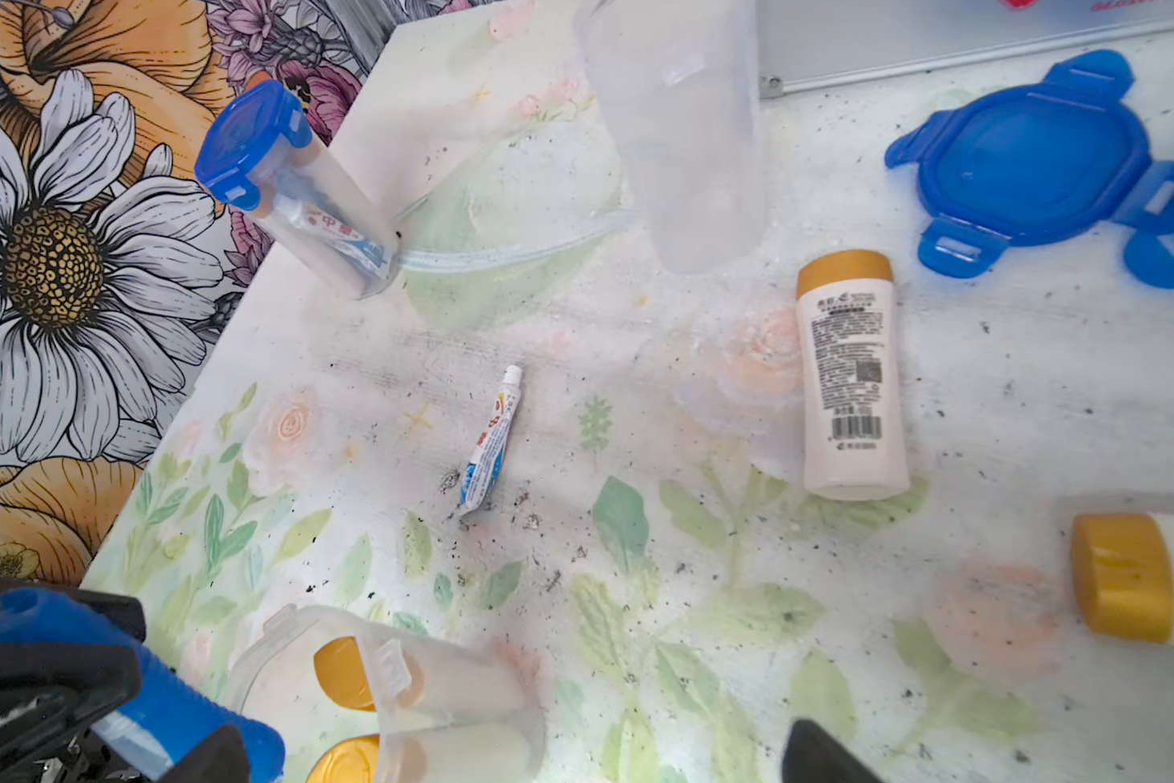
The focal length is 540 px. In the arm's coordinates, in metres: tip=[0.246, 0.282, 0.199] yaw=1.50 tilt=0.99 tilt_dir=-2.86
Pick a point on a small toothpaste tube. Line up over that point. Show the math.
Small toothpaste tube: pixel (486, 462)
Spot straight below the gripper: (704, 726)
Error right in the picture ≈ -0.110 m
Error up in the picture ≈ 0.137 m
Picture right, in the arm's axes = (cos(yaw), sin(yaw)) = (cos(1.50), sin(1.50)) = (0.071, 0.997)
Picture up, in the arm's axes = (-sin(yaw), cos(yaw)) = (-0.997, 0.071)
Move = error right × picture right + error up × picture up = -0.110 × (0.071, 0.997) + 0.137 × (-0.997, 0.071) = (-0.144, -0.100) m
New position = tip + move = (0.246, 0.282) + (-0.144, -0.100) = (0.102, 0.182) m
Distance to move = √((-0.144)² + (-0.100)²) = 0.175 m
Lined up before moving (within 0.02 m)? 0.175 ≥ 0.02, so no
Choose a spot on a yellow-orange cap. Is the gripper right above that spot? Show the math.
Yellow-orange cap: pixel (1120, 562)
Spot straight below the gripper: (704, 726)
Error right in the picture ≈ 0.154 m
Error up in the picture ≈ 0.052 m
Picture right, in the arm's axes = (cos(yaw), sin(yaw)) = (cos(1.50), sin(1.50)) = (0.071, 0.997)
Picture up, in the arm's axes = (-sin(yaw), cos(yaw)) = (-0.997, 0.071)
Move = error right × picture right + error up × picture up = 0.154 × (0.071, 0.997) + 0.052 × (-0.997, 0.071) = (-0.041, 0.157) m
New position = tip + move = (0.246, 0.282) + (-0.041, 0.157) = (0.205, 0.439) m
Distance to move = √((-0.041)² + 0.157²) = 0.162 m
Lined up (within 0.02 m)? 0.162 ≥ 0.02, so no
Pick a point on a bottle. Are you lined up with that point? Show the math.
Bottle: pixel (854, 422)
Spot straight below the gripper: (704, 726)
Error right in the picture ≈ 0.086 m
Error up in the picture ≈ 0.115 m
Picture right, in the arm's axes = (cos(yaw), sin(yaw)) = (cos(1.50), sin(1.50)) = (0.071, 0.997)
Picture up, in the arm's axes = (-sin(yaw), cos(yaw)) = (-0.997, 0.071)
Move = error right × picture right + error up × picture up = 0.086 × (0.071, 0.997) + 0.115 × (-0.997, 0.071) = (-0.109, 0.094) m
New position = tip + move = (0.246, 0.282) + (-0.109, 0.094) = (0.137, 0.376) m
Distance to move = √((-0.109)² + 0.094²) = 0.144 m
Lined up (within 0.02 m)? 0.144 ≥ 0.02, so no
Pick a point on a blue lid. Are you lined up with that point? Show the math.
Blue lid: pixel (262, 118)
Spot straight below the gripper: (704, 726)
Error right in the picture ≈ -0.211 m
Error up in the picture ≈ 0.337 m
Picture right, in the arm's axes = (cos(yaw), sin(yaw)) = (cos(1.50), sin(1.50)) = (0.071, 0.997)
Picture up, in the arm's axes = (-sin(yaw), cos(yaw)) = (-0.997, 0.071)
Move = error right × picture right + error up × picture up = -0.211 × (0.071, 0.997) + 0.337 × (-0.997, 0.071) = (-0.351, -0.186) m
New position = tip + move = (0.246, 0.282) + (-0.351, -0.186) = (-0.105, 0.096) m
Distance to move = √((-0.351)² + (-0.186)²) = 0.397 m
Lined up (within 0.02 m)? 0.397 ≥ 0.02, so no
